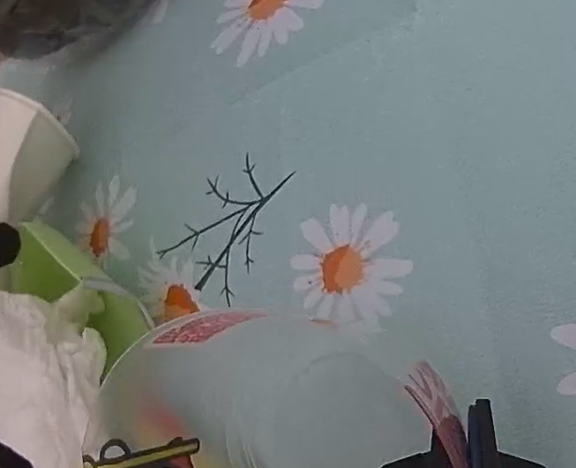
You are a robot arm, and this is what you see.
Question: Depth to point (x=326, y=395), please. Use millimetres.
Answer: 135 mm

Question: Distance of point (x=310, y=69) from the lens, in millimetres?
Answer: 196 mm

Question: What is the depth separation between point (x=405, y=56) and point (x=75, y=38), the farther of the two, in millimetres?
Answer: 111 mm

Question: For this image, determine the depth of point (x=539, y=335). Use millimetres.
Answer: 125 mm

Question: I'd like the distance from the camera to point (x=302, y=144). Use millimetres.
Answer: 189 mm

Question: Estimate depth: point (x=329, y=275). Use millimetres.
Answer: 169 mm

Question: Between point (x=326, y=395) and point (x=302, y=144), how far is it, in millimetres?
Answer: 90 mm

